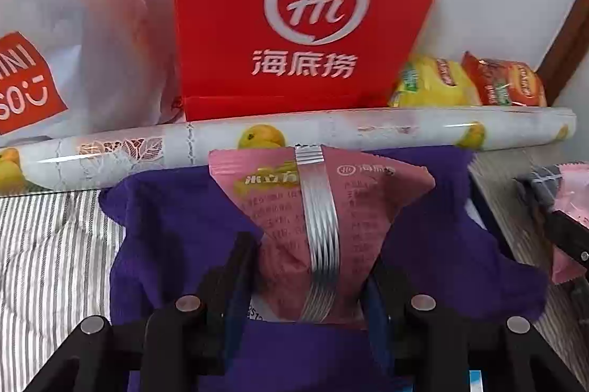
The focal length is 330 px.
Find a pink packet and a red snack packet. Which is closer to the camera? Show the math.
Pink packet: at (346, 196), depth ≈ 9.6 cm
Red snack packet: at (505, 83), depth ≈ 44.8 cm
Compare the depths: 9.6 < 44.8
Answer: pink packet
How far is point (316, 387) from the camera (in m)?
0.19
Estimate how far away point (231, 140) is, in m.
0.26
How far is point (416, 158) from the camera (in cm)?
32.3
